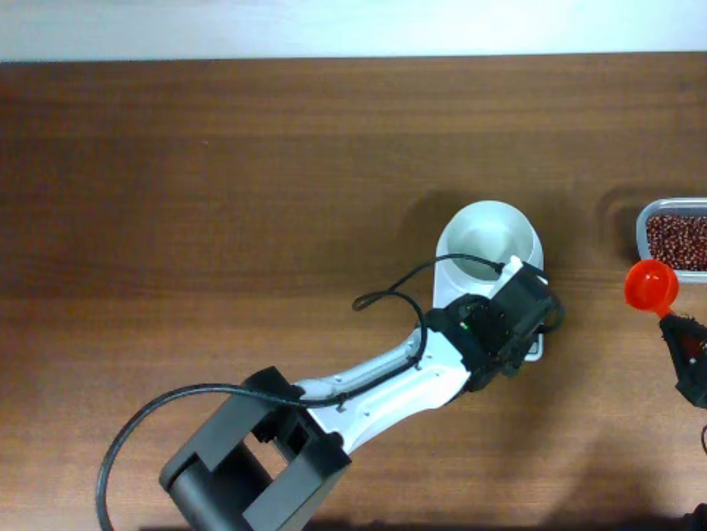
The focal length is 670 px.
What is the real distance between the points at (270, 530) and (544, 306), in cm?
35.0
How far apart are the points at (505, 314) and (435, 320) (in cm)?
8.6
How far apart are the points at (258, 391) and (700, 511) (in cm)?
51.0
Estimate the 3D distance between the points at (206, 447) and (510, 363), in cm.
41.4
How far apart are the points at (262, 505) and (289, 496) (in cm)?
2.1
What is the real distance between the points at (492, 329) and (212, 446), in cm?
30.3
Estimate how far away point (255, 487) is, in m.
0.470
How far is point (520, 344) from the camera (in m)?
0.795
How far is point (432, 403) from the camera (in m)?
0.591
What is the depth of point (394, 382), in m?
0.534
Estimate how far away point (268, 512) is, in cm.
44.3
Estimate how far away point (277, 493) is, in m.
0.443
